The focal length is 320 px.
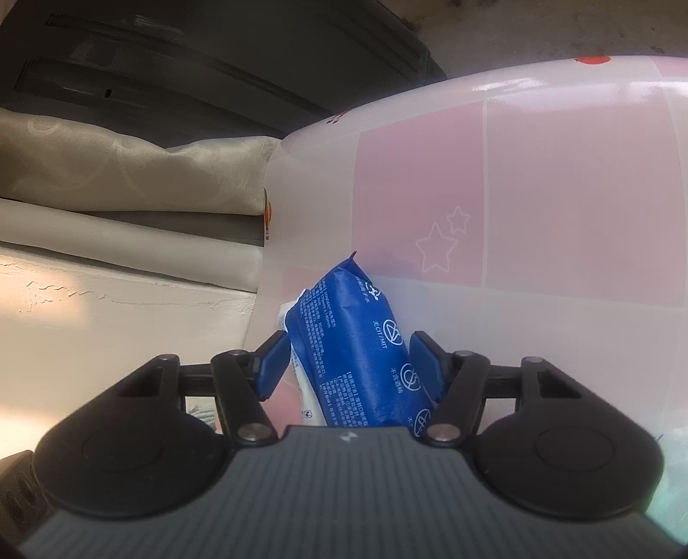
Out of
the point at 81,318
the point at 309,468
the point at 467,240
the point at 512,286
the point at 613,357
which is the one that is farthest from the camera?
the point at 81,318

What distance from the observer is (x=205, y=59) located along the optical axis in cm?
29.5

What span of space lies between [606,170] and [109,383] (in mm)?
405

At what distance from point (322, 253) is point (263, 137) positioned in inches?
6.61

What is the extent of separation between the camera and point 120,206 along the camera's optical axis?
0.227 m

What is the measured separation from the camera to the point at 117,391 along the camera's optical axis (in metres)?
0.063

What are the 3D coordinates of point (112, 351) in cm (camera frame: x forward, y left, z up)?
(22.7, 21.9, -8.2)

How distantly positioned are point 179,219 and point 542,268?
29.7cm

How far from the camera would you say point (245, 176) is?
295 mm

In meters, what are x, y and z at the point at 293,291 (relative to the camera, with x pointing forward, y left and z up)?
(0.290, 0.051, -0.026)

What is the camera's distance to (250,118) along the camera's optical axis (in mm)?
355

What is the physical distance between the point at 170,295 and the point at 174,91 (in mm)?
225

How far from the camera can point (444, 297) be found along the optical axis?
18.6 centimetres

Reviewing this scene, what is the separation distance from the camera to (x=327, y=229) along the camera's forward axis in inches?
10.59

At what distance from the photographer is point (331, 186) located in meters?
0.273

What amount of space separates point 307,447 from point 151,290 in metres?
0.263

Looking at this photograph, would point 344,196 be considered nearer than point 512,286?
No

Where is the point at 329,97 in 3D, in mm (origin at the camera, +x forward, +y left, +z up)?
(428, 31, 244)

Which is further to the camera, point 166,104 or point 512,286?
point 166,104

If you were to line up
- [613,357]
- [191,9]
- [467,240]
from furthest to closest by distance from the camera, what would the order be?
[191,9] > [467,240] > [613,357]

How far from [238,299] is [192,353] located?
2.95 inches

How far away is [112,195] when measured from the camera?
0.214 metres

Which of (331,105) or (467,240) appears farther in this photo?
(331,105)
